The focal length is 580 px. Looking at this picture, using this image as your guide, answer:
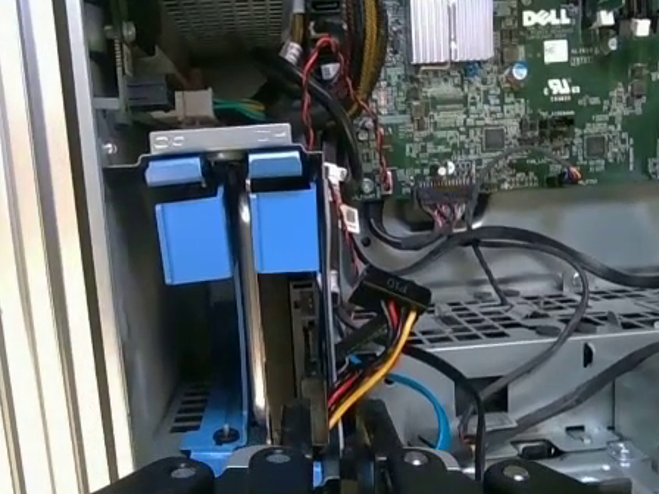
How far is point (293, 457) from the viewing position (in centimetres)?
11.4

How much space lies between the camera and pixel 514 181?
33.3 centimetres

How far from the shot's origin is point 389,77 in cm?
31.8

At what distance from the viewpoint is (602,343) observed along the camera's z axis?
0.863ft

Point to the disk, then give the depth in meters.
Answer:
(281, 296), 0.194 meters

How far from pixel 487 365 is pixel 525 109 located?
0.151 m

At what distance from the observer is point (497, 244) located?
1.120ft

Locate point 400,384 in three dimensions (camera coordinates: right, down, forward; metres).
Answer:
(0.030, 0.059, 0.250)

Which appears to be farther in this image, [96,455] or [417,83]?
[96,455]

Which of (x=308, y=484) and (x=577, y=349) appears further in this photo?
(x=577, y=349)

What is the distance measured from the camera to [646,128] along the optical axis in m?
0.338

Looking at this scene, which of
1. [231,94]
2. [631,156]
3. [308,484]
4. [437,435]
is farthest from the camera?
[631,156]

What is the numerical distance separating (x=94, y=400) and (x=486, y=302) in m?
0.243

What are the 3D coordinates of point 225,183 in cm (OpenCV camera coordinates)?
(-3.5, -2.1, 19.3)

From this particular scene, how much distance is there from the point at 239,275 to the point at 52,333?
205 mm

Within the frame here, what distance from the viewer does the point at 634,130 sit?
338 millimetres

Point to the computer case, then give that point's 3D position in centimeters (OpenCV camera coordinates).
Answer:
[94, 191], at (-6.9, -1.6, 16.7)

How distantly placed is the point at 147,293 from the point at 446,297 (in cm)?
18.4

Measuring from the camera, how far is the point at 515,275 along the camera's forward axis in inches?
13.86
